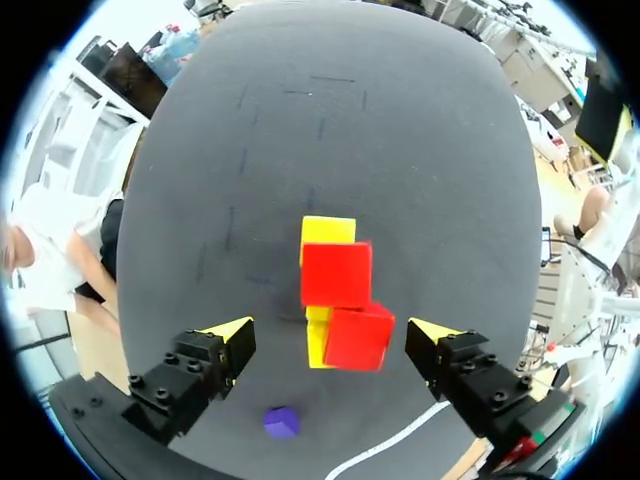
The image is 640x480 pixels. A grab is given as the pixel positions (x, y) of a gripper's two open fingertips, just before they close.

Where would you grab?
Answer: [[287, 301], [394, 298]]

